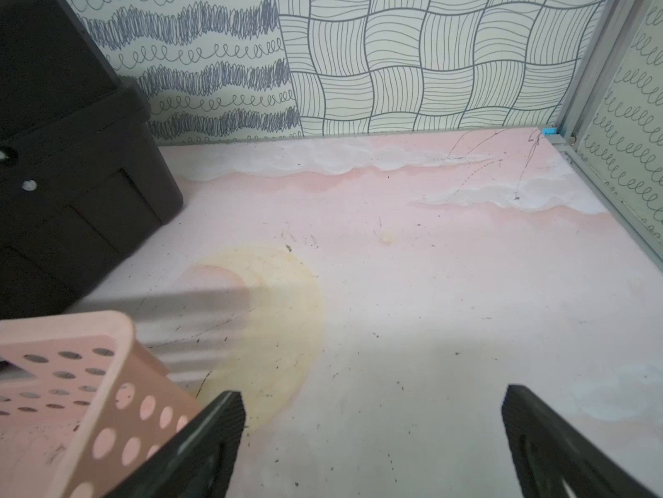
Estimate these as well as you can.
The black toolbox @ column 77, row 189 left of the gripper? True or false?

True.

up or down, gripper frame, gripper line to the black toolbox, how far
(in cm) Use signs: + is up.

+3

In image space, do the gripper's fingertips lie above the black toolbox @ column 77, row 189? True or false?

False.

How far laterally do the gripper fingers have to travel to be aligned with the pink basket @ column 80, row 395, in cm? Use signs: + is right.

-16

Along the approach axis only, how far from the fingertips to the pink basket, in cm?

4

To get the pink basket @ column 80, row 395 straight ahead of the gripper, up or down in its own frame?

down

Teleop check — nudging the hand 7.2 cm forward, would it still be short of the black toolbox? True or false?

True.

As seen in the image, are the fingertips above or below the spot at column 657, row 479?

Above.

